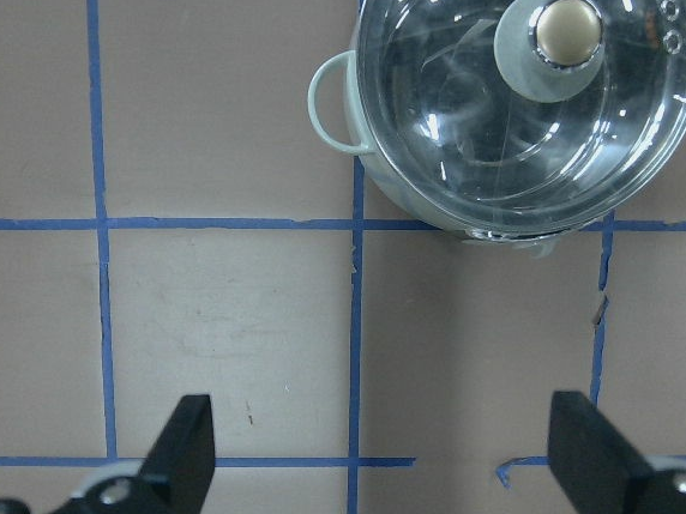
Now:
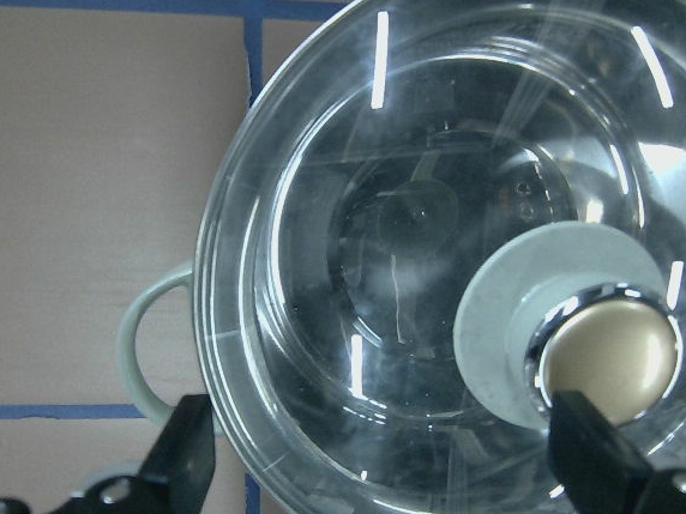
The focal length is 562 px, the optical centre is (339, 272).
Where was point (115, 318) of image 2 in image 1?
[270, 155]
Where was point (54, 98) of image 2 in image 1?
[243, 13]
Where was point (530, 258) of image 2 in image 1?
[527, 2]
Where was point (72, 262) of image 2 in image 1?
[246, 117]
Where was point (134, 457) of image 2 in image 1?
[277, 258]
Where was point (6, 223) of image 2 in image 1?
[208, 91]
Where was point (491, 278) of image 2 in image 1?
[509, 15]
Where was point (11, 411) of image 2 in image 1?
[199, 222]
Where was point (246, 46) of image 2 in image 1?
out of view
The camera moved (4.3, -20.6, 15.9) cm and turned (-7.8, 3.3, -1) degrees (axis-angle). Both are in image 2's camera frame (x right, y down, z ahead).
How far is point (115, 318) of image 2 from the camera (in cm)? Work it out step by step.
Same point in image 1: (270, 155)
Lens distortion: small
Without the rotation = (270, 155) rotated by (7.8, -3.3, 1) degrees = (236, 69)
Disparity in y = 69 - 318 = -249 px
Pixels from centre = 69 - 272 = -203 px
Depth = (focal length * move down - pixels from centre * move ahead) / disparity = (562 * (-20.6) - (-203) * 15.9) / (-249) = (-11577.2 - (-3227.7)) / (-249) = -8349.5 / (-249) = 33.5 cm
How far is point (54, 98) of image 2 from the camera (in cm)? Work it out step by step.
Same point in image 1: (243, 13)
Lens distortion: small
Without the rotation = (243, 13) rotated by (7.8, -3.3, 1) degrees = (206, -93)
Disparity in y = -93 - 98 = -191 px
Pixels from centre = -93 - 272 = -365 px
Depth = (focal length * move down - pixels from centre * move ahead) / disparity = (562 * (-20.6) - (-365) * 15.9) / (-191) = (-11577.2 - (-5803.5)) / (-191) = -5773.7 / (-191) = 30.2 cm
